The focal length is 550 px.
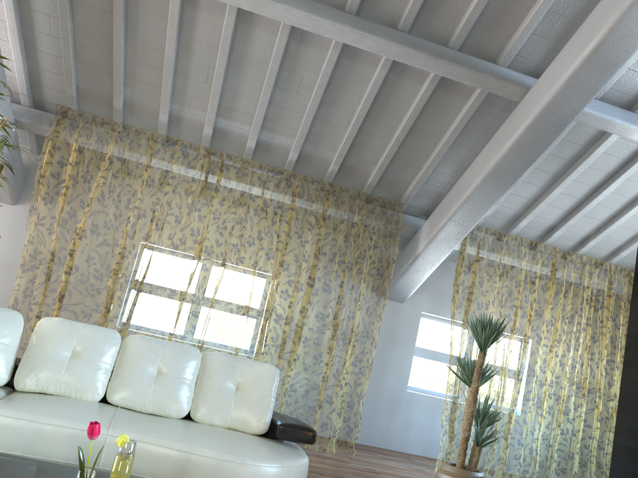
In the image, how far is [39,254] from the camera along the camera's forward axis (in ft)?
34.6

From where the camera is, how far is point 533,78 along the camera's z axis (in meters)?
4.42

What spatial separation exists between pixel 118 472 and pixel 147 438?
65 centimetres

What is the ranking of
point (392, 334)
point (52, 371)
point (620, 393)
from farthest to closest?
point (392, 334) > point (620, 393) > point (52, 371)

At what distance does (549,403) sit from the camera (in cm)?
1156

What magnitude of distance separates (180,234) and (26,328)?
10.6ft

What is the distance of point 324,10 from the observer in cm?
406

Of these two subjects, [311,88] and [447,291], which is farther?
[447,291]

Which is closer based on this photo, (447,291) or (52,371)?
(52,371)

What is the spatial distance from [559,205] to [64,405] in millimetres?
4914

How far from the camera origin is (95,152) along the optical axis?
1127 cm

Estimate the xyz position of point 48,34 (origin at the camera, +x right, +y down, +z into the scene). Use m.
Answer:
(-2.28, -1.73, 4.66)

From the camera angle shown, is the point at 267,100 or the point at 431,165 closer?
the point at 267,100

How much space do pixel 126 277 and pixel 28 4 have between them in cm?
713

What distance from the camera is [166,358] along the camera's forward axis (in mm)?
3262

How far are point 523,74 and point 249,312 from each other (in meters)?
7.74

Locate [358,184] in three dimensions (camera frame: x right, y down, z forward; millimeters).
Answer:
(413, -570, 5773)

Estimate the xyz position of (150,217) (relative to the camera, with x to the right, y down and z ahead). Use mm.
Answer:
(-3444, -439, 11290)

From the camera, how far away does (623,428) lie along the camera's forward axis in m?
4.58

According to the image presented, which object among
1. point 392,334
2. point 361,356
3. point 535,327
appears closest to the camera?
point 392,334

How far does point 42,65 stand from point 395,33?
10.3 feet

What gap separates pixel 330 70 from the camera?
4587 mm

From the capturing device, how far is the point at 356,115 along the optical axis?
195 inches
